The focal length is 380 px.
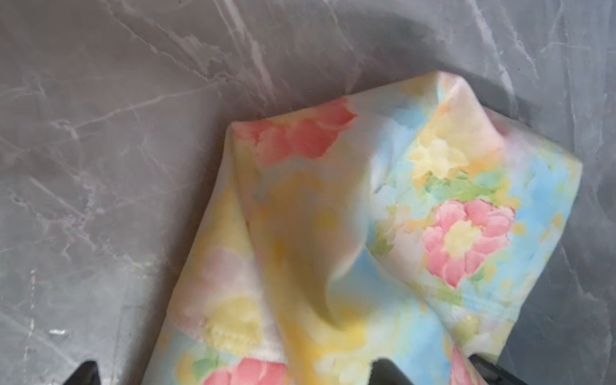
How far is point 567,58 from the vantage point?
259mm

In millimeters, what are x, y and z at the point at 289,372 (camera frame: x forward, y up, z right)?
(157, -66, -9)

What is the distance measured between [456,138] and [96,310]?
0.550 ft

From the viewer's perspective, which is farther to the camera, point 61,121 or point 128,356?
point 128,356

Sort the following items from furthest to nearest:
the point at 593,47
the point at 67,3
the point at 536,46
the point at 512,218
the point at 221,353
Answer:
the point at 593,47, the point at 536,46, the point at 512,218, the point at 221,353, the point at 67,3

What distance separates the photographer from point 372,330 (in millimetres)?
131

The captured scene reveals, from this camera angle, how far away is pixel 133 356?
150mm

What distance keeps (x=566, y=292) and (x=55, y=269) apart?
32.8cm

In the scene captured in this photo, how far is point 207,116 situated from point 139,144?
2.8 cm

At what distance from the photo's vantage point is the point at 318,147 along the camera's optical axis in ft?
0.443

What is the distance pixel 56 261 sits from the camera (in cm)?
12.6

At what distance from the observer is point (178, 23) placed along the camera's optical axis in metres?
0.132

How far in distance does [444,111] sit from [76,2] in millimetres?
151

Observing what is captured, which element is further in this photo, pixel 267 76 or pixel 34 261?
pixel 267 76

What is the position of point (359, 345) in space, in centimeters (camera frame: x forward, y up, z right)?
(13.1, -4.5, 1.5)

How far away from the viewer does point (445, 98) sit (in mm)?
172

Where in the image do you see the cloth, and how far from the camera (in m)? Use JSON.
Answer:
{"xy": [356, 243], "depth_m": 0.128}

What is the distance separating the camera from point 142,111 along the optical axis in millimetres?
131
